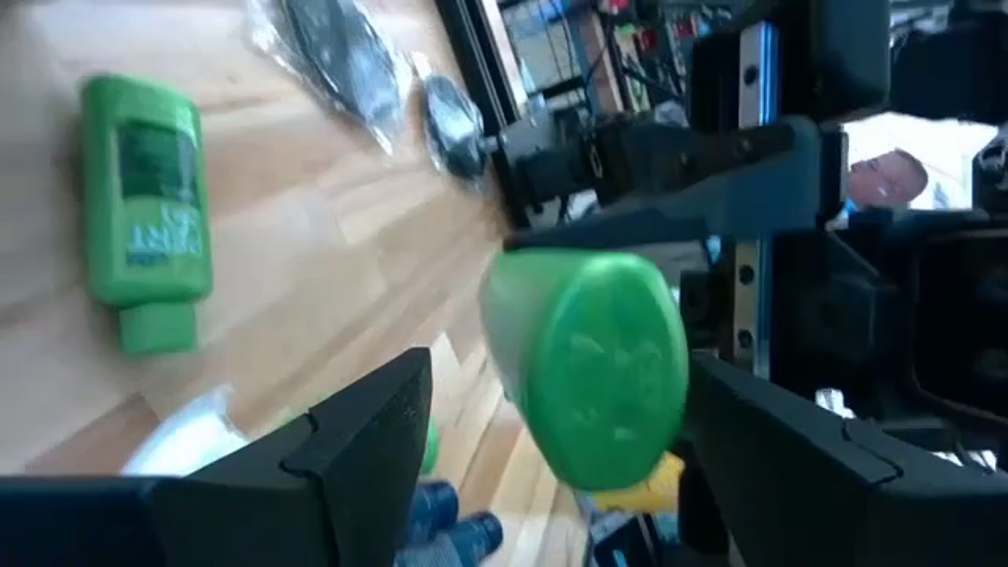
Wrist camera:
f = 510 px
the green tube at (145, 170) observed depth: 17.9cm.
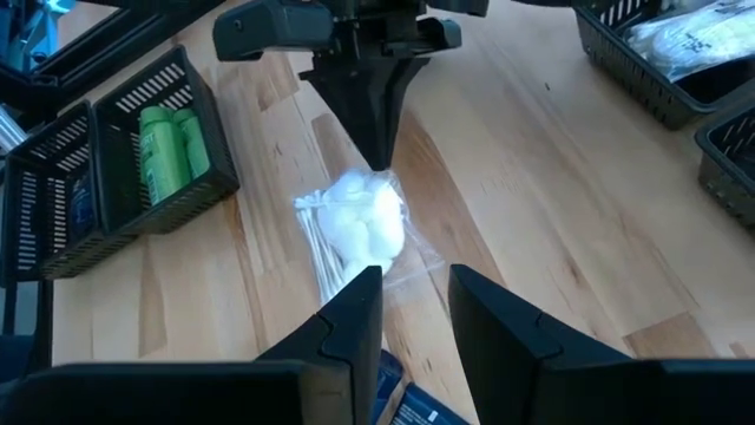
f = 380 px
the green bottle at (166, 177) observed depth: 31.9cm.
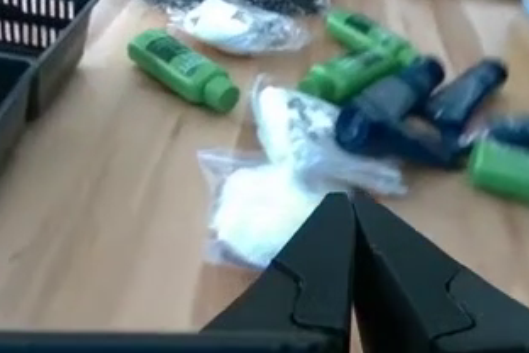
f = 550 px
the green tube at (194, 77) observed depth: 40.0cm.
